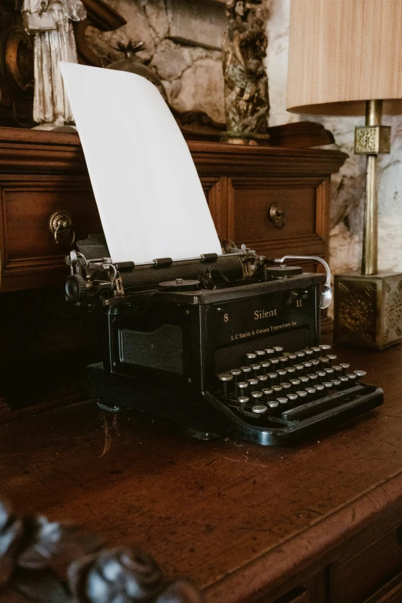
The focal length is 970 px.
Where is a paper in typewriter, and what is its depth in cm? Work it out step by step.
Pixel: (139, 168)
Edges: (92, 68), (179, 259)
Size in pixels = √((179 - 92)² + (259 - 68)²) = 210 px
Real size ≈ 27.8 cm
Distance = focal length × real size / size in pixels = 970 × 27.8 / 210 = 128.4 cm
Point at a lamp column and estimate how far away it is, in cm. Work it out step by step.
Pixel: (370, 194)
Edges: (369, 273), (373, 100)
Size in pixels = √((373 - 369)² + (273 - 100)²) = 173 px
Real size ≈ 29.3 cm
Distance = focal length × real size / size in pixels = 970 × 29.3 / 173 = 164.3 cm
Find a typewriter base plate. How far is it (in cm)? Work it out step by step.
Pixel: (215, 411)
Edges: (92, 397), (379, 404)
Size in pixels = √((379 - 92)² + (404 - 397)²) = 287 px
Real size ≈ 34.1 cm
Distance = focal length × real size / size in pixels = 970 × 34.1 / 287 = 115.3 cm
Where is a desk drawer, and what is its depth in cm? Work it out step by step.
Pixel: (259, 211)
Edges: (209, 203), (326, 222)
Size in pixels = √((326 - 209)² + (222 - 203)²) = 119 px
Real size ≈ 19.2 cm
Distance = focal length × real size / size in pixels = 970 × 19.2 / 119 = 156.5 cm
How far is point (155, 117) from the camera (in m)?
1.335
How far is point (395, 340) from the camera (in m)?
1.581
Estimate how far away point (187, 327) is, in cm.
115.0
